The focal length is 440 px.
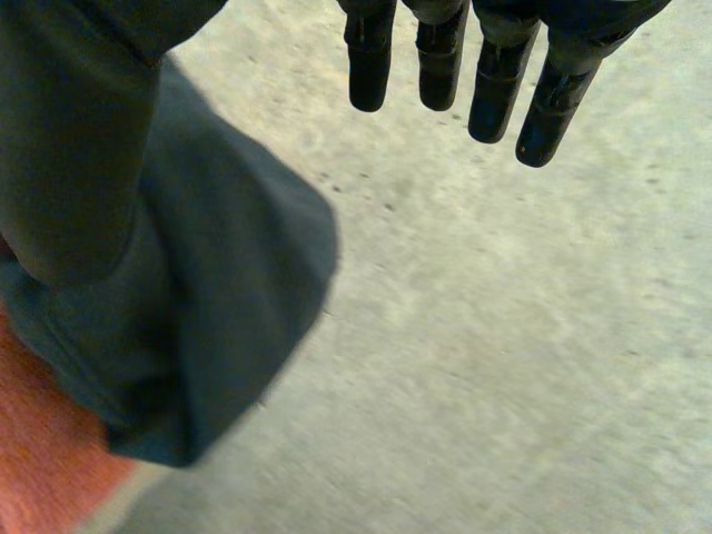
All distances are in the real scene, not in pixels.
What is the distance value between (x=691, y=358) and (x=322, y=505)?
0.603m

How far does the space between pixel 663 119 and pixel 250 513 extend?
0.822 metres

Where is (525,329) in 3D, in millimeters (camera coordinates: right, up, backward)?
(250, -96, -629)

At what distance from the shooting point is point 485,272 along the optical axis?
1.998ft

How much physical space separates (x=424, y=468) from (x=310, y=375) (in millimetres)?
234

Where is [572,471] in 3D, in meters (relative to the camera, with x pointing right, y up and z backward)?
(0.346, -0.326, -0.682)

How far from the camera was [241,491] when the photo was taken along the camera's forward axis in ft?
2.217

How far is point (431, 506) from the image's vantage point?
2.261 ft

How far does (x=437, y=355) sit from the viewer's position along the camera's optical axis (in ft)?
2.081

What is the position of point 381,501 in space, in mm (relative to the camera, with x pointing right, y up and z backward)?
(45, -374, -684)

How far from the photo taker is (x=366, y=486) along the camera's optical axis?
0.678 metres

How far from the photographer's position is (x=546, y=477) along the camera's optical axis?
2.241 feet

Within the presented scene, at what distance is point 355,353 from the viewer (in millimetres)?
630

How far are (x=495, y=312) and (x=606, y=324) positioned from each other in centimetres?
16.7

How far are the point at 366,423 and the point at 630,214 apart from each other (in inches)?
18.76

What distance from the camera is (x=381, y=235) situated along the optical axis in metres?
0.594

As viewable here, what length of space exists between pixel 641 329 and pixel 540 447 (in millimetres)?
232

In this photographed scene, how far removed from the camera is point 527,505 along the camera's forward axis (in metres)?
0.693
